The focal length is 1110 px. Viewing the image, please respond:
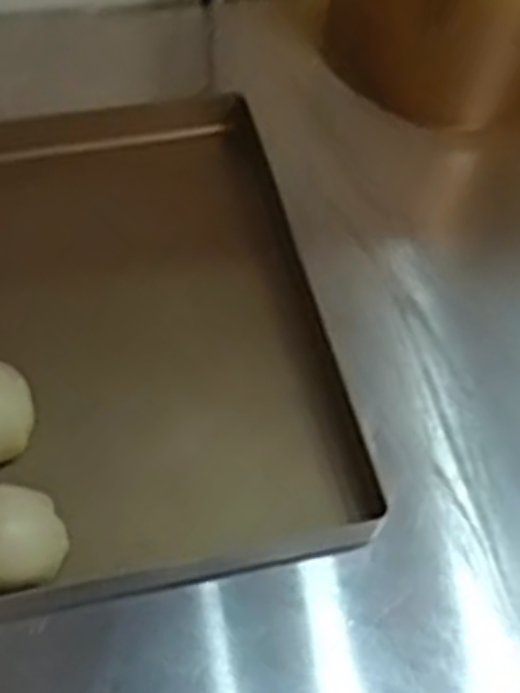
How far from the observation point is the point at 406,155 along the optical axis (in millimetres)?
732

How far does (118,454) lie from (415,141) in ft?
0.97

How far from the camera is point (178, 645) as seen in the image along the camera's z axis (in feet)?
1.66

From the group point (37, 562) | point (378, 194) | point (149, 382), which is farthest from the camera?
point (378, 194)

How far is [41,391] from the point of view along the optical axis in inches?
23.09

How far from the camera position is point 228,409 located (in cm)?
57.8

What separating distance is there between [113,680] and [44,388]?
16.8cm

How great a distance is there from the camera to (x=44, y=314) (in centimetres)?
60.4

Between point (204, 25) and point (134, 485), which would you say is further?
point (204, 25)

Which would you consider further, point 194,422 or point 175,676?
point 194,422

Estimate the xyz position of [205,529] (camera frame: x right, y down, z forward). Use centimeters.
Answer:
(-2.7, 9.1, 54.7)

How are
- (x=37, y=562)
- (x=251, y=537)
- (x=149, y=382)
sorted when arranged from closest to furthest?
(x=37, y=562) → (x=251, y=537) → (x=149, y=382)

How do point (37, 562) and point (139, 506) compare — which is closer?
point (37, 562)

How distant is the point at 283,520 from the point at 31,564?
0.412 ft

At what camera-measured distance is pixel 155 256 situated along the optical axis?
61.3 cm

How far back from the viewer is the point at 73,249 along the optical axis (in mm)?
616

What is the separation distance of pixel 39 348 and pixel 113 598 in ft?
0.50

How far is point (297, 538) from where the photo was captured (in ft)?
1.72

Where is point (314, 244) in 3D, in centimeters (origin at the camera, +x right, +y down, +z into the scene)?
(3.8, -7.1, 80.0)

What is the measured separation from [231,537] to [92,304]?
155mm

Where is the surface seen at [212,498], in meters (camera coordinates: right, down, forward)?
(-0.024, 0.077, 0.556)

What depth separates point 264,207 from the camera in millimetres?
616

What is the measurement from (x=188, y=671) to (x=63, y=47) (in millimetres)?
404
